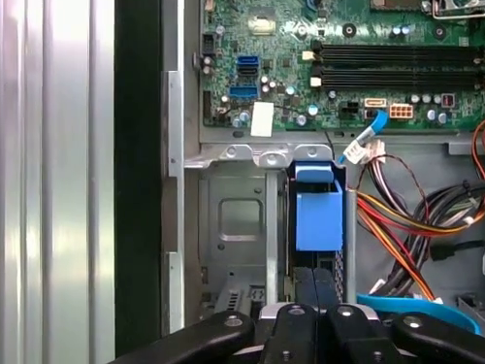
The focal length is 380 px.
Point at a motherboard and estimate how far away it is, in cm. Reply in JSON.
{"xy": [323, 26], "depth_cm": 31.7}
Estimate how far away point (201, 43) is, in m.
0.31
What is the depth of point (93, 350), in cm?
33.2
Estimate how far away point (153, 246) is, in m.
0.16
